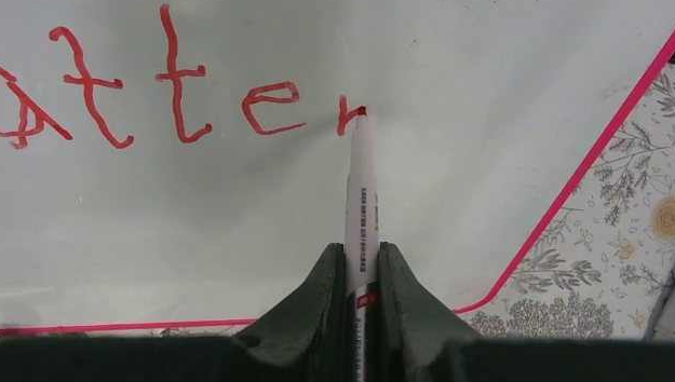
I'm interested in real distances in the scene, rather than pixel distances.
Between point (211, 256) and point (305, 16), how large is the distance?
141mm

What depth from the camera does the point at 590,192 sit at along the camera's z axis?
0.377 m

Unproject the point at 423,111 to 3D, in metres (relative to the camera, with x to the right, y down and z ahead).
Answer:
(0.034, -0.031, 0.182)

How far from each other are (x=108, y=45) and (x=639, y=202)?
413 mm

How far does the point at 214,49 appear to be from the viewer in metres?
0.155

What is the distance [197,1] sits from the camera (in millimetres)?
143

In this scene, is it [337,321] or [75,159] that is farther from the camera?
[75,159]

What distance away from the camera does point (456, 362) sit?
36 mm

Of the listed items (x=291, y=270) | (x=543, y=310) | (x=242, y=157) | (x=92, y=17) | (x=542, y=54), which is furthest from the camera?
(x=543, y=310)

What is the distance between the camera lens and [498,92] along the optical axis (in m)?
0.178

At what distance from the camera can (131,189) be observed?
202mm

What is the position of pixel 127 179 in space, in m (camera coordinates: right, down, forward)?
(-0.086, -0.005, 0.197)

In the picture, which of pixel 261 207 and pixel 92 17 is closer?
pixel 92 17

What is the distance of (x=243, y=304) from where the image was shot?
287 mm

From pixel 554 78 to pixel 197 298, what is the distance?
0.724 ft

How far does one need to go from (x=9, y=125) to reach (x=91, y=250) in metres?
0.080

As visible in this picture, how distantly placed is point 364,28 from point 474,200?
0.366 ft

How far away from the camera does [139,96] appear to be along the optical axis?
166mm

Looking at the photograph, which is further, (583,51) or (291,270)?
(291,270)

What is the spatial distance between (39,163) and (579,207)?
0.370m

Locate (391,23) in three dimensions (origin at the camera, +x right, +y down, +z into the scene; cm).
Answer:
(1.8, -5.5, 15.3)

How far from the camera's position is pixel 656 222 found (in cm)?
39.2

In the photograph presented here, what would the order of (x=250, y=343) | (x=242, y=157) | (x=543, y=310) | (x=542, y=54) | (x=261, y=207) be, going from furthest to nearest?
1. (x=543, y=310)
2. (x=261, y=207)
3. (x=242, y=157)
4. (x=542, y=54)
5. (x=250, y=343)
